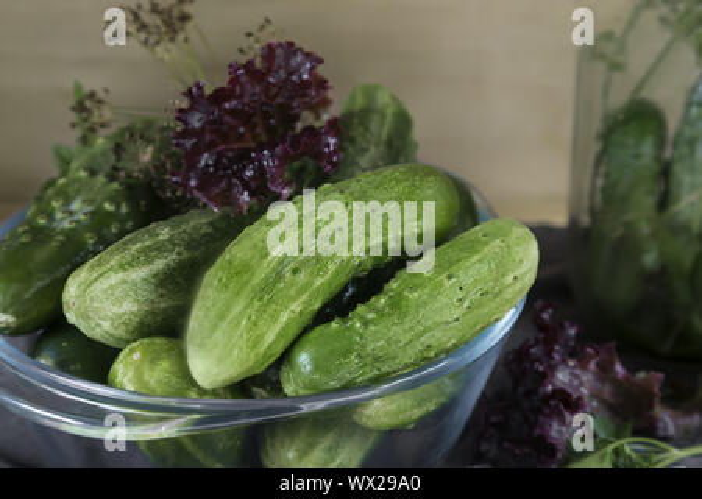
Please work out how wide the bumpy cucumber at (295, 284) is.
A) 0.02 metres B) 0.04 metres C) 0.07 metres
B
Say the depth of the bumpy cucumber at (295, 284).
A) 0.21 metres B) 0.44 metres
B
